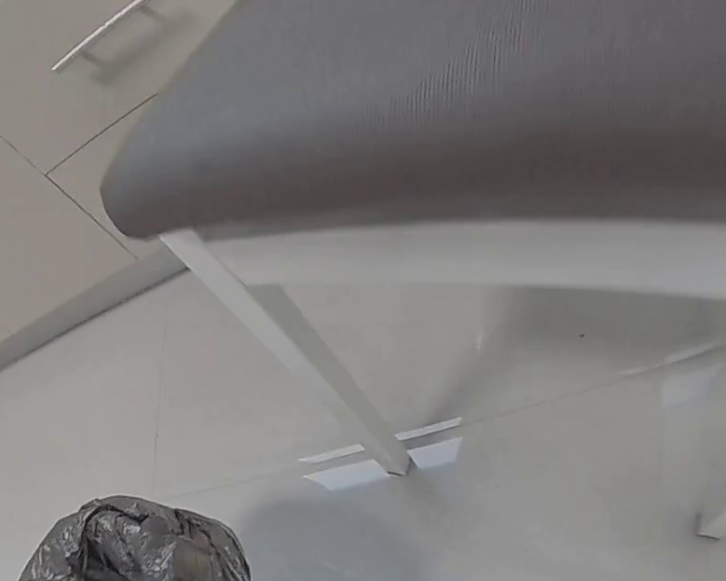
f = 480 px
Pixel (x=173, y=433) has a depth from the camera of 26.9 in.
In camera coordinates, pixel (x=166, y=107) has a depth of 8.8 in.
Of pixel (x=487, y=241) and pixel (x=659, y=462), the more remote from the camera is pixel (x=659, y=462).
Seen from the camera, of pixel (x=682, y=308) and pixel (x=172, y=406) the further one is pixel (x=172, y=406).
